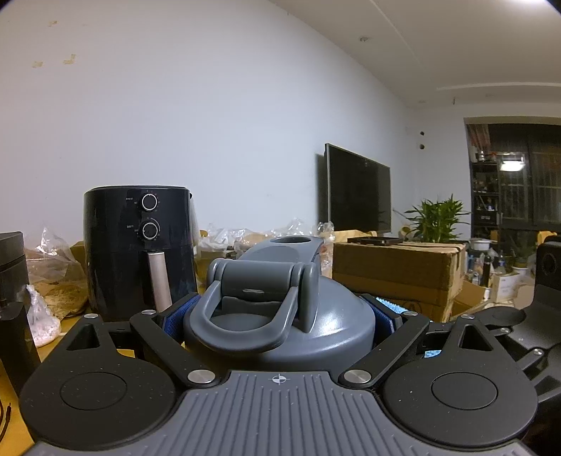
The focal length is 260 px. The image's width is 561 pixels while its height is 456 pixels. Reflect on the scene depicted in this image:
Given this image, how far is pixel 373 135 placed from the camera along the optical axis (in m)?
2.189

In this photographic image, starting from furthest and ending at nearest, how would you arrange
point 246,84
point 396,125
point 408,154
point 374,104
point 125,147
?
point 408,154 → point 396,125 → point 374,104 → point 246,84 → point 125,147

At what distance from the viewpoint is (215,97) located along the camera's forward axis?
1100 millimetres

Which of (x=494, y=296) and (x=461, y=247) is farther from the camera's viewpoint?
(x=494, y=296)

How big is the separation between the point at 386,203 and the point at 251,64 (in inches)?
61.34

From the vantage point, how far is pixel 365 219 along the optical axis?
6.151 ft

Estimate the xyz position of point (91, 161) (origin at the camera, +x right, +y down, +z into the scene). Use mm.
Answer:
(-670, -242, 739)

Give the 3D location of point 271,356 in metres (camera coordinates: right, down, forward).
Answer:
(-0.003, 0.041, 0.077)

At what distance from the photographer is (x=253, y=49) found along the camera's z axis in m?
1.237

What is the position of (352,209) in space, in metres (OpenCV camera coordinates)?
(0.490, -0.127, 1.749)

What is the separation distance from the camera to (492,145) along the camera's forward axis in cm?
255.6

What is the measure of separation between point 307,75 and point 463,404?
1857 mm

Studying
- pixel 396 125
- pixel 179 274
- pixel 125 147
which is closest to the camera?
pixel 179 274

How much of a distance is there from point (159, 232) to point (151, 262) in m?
0.080

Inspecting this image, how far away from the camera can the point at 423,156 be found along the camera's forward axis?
2976 mm

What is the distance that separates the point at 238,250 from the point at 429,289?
47.4cm

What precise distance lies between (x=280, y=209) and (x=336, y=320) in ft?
4.358

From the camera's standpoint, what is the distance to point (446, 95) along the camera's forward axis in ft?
8.076

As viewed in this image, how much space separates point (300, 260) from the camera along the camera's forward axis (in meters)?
0.099

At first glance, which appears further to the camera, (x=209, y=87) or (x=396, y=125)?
(x=396, y=125)

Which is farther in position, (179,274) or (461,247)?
(179,274)

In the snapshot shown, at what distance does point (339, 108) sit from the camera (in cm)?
180.8

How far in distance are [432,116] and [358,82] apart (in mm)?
1546
